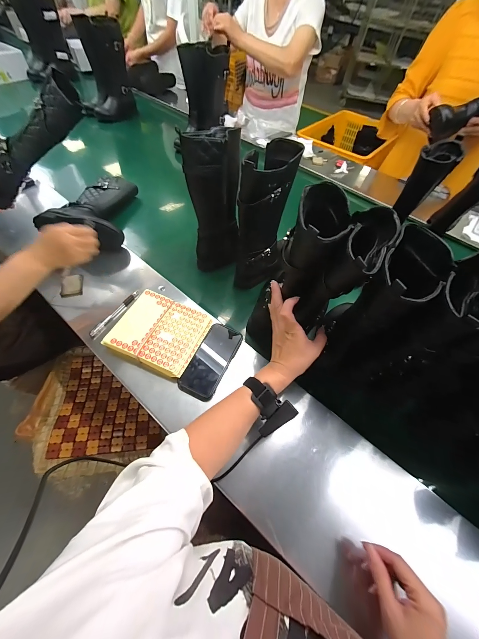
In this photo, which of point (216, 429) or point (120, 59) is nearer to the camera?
point (216, 429)

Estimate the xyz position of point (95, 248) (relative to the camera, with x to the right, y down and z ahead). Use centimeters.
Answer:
(-32.7, -16.1, 53.1)

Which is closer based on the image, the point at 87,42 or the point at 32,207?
the point at 32,207

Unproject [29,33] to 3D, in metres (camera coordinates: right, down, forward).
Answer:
(-1.244, -1.693, 1.383)

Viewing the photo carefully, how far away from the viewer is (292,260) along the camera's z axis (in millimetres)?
351

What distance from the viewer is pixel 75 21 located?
1.01m

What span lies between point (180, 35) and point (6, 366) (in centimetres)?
159.5

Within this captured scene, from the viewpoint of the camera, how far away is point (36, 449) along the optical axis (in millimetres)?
611

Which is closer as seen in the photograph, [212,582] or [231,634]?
[231,634]

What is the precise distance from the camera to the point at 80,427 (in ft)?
2.13

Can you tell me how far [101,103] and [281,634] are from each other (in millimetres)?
1833

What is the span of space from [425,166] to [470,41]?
66.5cm

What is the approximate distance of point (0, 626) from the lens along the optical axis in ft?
0.47

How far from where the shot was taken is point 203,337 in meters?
0.53

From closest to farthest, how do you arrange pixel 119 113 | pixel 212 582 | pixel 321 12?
1. pixel 212 582
2. pixel 321 12
3. pixel 119 113

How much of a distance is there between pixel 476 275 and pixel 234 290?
50.2cm

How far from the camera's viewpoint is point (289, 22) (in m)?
0.96

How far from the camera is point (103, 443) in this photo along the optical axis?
0.64m

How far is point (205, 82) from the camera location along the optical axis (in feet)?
3.01

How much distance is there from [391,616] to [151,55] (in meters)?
2.44

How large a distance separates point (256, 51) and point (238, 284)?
990mm

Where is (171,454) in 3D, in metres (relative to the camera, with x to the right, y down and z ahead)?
(-0.093, 0.184, 0.319)

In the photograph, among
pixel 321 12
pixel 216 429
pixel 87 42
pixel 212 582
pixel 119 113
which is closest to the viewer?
pixel 212 582
